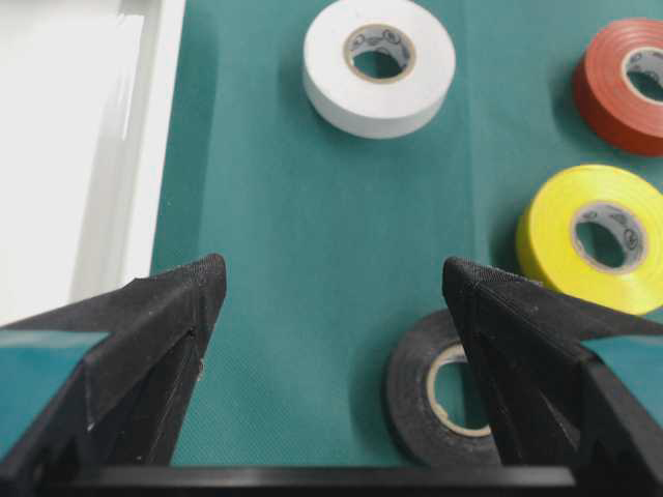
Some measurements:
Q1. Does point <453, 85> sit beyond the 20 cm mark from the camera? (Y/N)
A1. Y

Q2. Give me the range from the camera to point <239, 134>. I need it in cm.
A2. approximately 32.3 cm

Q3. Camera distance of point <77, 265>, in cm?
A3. approximately 29.1 cm

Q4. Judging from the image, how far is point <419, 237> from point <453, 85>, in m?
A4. approximately 0.090 m

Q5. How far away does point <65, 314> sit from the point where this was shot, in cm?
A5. approximately 11.5 cm

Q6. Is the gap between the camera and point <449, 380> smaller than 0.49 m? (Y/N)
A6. Y

